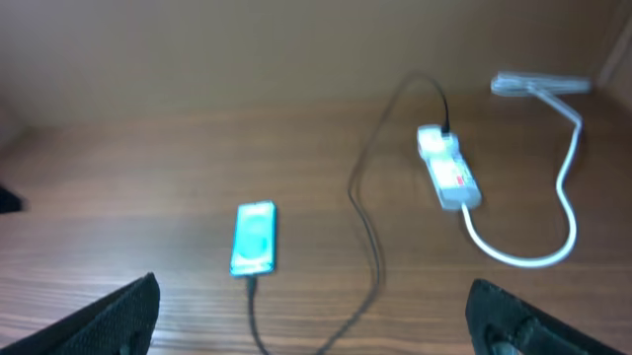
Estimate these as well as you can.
Question: what's the real distance the point at (251, 201) to the point at (500, 278)
A rough figure will do.
Answer: roughly 43 cm

Question: what's the real distance the point at (474, 274) to the point at (235, 117)
A rough figure will do.
Answer: roughly 66 cm

Question: what's the real distance the point at (69, 206) to the point at (91, 16)
A rough figure will do.
Answer: roughly 45 cm

Question: How far into the scene is the point at (474, 274), counting from the camera? A rough figure will do.
Answer: roughly 45 cm

Question: What's the camera depth reading for the point at (69, 206)? A rough figure will do.
Answer: roughly 67 cm

Question: Between the point at (91, 16) and the point at (251, 201), which is further from where the shot was taken?
Answer: the point at (91, 16)

